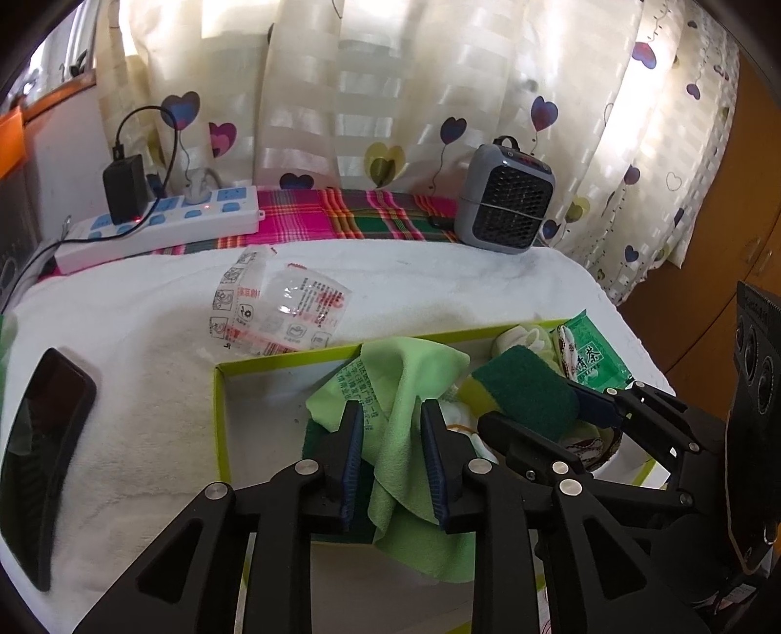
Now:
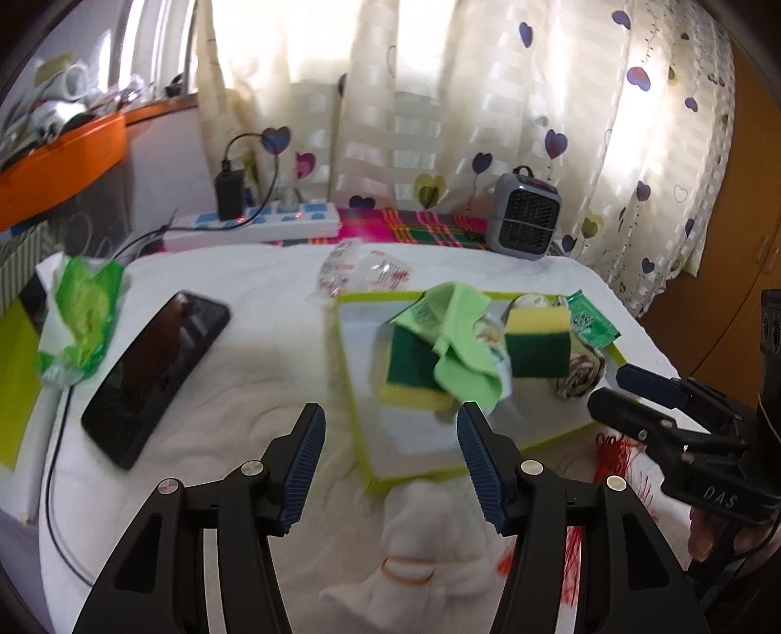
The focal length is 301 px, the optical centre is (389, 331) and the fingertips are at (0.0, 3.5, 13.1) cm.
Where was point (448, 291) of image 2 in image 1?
[396, 359]
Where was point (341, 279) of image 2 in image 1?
[242, 312]
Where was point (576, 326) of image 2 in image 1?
[581, 366]
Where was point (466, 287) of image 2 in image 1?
[423, 352]
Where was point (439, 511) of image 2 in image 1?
out of view
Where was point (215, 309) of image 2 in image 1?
[78, 380]
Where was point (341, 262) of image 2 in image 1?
[241, 287]
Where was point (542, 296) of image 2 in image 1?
[537, 328]
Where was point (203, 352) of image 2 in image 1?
[72, 449]
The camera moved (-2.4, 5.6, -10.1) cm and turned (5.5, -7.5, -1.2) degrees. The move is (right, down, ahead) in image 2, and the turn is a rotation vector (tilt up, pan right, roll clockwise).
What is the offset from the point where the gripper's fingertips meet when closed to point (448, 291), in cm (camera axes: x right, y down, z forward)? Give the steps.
Same point in image 1: (396, 359)
Lens distortion: small
Without the rotation = (396, 359) rotated by (-5.5, 7.5, 1.2) degrees = (435, 390)
Shift in y = 390 − 291 = 99 px
Pixels from centre = 390 − 331 = 59 px
Depth = (focal length × move down − pixels from centre × move ahead) ÷ shift = (301 × 5.6 − 59 × (-10.1)) ÷ 99 = (1685.6 − (-595.9)) ÷ 99 = 2281.5 ÷ 99 = 23.0 cm
Right of the camera = (x − centre x) × depth ÷ focal length = (448 − 389) × 23.0 ÷ 301 = 4.5 cm
Down from the camera = (y − centre y) × depth ÷ focal length = (291 − 331) × 23.0 ÷ 301 = -3.1 cm
From the fingertips = (right, down, depth) − fingertips = (4.5, -3.1, 23.0) − (0.0, 3.5, 13.1) = (4.5, -6.6, 9.9) cm
Between the fingers? no
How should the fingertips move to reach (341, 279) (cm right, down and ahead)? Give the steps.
Same point in image 1: (242, 312)
Lens distortion: small
Without the rotation = (242, 312) rotated by (-5.5, 7.5, 1.2) degrees = (288, 339)
Shift in y = 339 − 279 = 60 px
Pixels from centre = 339 − 331 = 8 px
Depth = (focal length × move down − pixels from centre × move ahead) ÷ shift = (301 × 5.6 − 8 × (-10.1)) ÷ 60 = (1685.6 − (-80.8)) ÷ 60 = 1766.4 ÷ 60 = 29.4 cm
Right of the camera = (x − centre x) × depth ÷ focal length = (341 − 389) × 29.4 ÷ 301 = -4.7 cm
Down from the camera = (y − centre y) × depth ÷ focal length = (279 − 331) × 29.4 ÷ 301 = -5.1 cm
From the fingertips = (right, down, depth) − fingertips = (-4.7, -5.1, 29.4) − (0.0, 3.5, 13.1) = (-4.7, -8.6, 16.3) cm
Between the fingers? no
